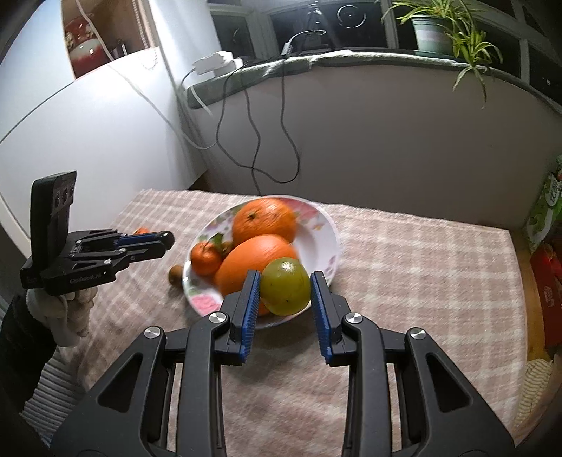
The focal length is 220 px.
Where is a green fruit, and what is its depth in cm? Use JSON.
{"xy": [285, 285], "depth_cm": 11.3}
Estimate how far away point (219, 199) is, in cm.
38.6
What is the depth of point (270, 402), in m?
0.14
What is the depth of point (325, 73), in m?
0.40
